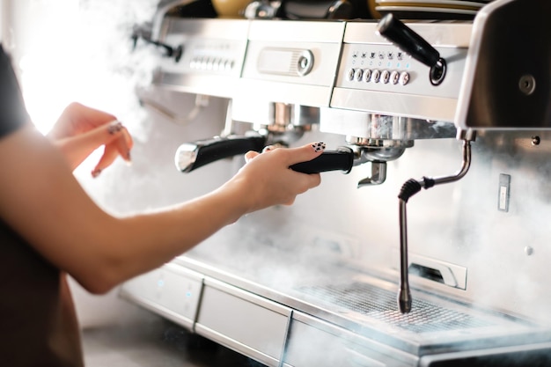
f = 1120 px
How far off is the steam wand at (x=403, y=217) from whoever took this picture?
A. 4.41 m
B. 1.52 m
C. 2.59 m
B
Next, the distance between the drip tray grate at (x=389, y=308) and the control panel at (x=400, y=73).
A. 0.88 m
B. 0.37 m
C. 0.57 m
B
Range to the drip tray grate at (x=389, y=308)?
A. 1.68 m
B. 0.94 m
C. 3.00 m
A
